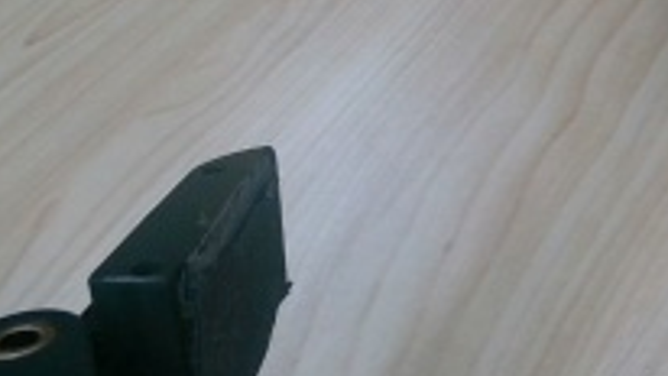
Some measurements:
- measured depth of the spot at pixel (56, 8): 305 mm
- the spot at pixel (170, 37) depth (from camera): 292 mm
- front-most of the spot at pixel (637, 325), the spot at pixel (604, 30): the spot at pixel (637, 325)
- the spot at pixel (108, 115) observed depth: 277 mm
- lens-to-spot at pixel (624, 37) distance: 267 mm
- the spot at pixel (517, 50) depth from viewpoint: 269 mm
